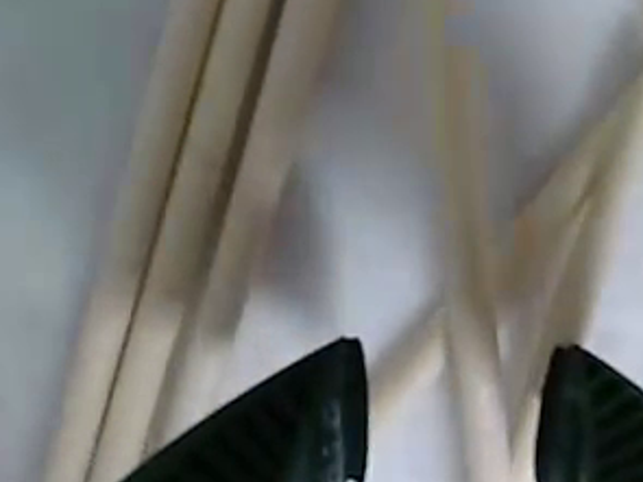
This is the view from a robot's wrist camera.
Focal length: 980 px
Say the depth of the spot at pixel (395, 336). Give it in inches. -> About 4.9 inches.
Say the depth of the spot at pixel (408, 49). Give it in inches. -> About 4.3 inches.
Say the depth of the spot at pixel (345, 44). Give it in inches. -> About 4.3 inches.
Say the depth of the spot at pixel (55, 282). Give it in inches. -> About 5.0 inches.
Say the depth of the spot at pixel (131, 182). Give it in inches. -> About 4.7 inches.
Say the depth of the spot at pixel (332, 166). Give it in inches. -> About 4.6 inches.
